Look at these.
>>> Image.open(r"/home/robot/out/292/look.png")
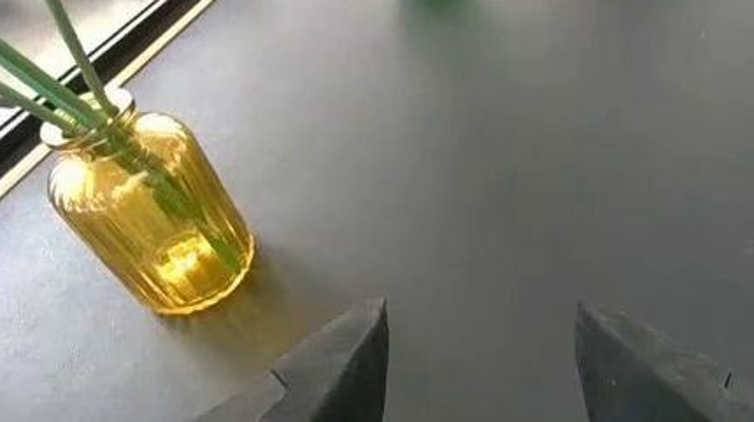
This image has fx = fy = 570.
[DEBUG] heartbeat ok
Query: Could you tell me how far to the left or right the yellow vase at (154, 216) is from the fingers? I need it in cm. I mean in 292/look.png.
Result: 13.0 to the left
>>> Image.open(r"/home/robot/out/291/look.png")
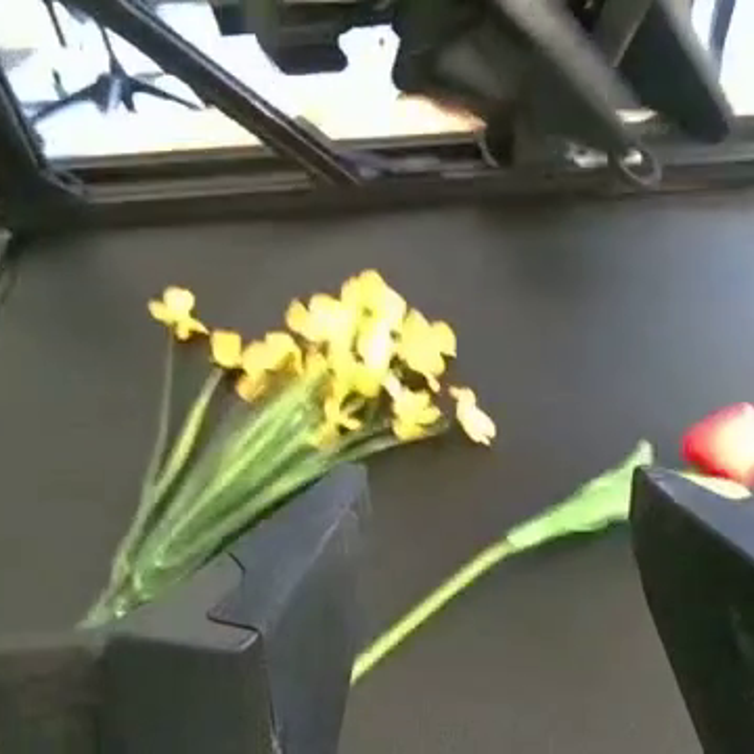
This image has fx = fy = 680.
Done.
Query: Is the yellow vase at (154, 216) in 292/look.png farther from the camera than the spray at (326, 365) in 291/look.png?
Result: nope
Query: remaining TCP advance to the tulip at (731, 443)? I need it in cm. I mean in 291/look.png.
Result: 17.1
